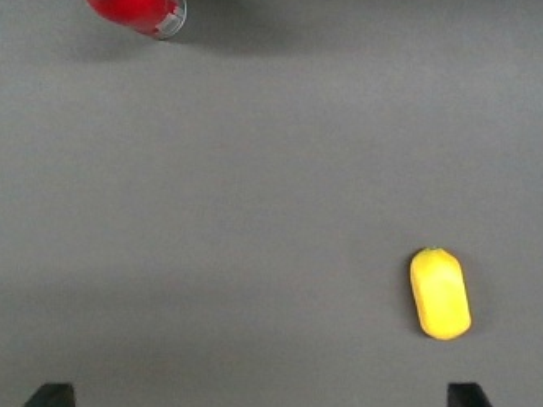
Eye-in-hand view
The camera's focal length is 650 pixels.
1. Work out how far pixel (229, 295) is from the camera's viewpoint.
61.2 centimeters
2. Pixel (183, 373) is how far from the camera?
63.0 centimeters
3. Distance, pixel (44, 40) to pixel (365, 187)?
31.3 centimeters
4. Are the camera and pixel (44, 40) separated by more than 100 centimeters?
Nope
